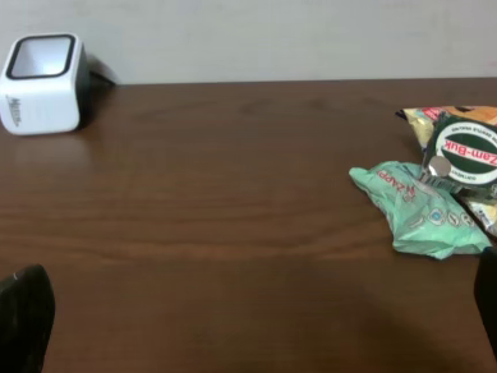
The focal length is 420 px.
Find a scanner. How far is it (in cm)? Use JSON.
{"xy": [41, 84], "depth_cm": 46.9}
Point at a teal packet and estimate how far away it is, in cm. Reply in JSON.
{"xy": [419, 210], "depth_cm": 32.5}
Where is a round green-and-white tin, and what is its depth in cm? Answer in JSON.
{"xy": [470, 155], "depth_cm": 34.1}
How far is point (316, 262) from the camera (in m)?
0.32
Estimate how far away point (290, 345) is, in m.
0.26
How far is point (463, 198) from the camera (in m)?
0.34
